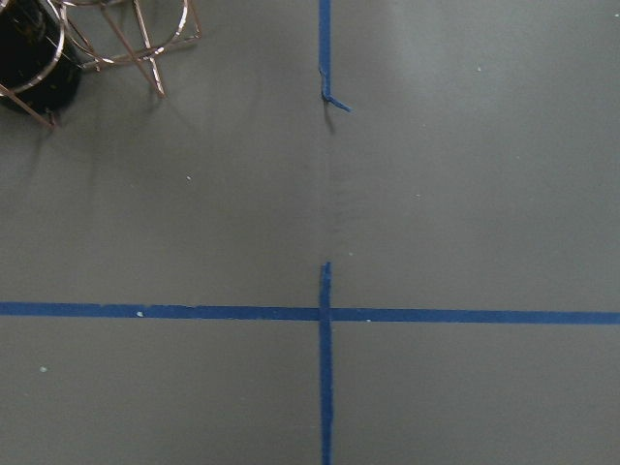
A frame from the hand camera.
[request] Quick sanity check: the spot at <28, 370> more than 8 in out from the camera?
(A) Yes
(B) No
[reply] A
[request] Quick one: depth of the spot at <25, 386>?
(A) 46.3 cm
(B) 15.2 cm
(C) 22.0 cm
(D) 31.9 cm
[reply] D
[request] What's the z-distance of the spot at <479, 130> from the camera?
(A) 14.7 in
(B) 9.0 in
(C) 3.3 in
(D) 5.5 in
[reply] A
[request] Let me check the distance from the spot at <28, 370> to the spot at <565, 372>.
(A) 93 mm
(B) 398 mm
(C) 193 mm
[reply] B
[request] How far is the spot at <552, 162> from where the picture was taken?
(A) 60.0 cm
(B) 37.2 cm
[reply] B
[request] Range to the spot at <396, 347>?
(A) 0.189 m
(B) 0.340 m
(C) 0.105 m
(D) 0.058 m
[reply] B
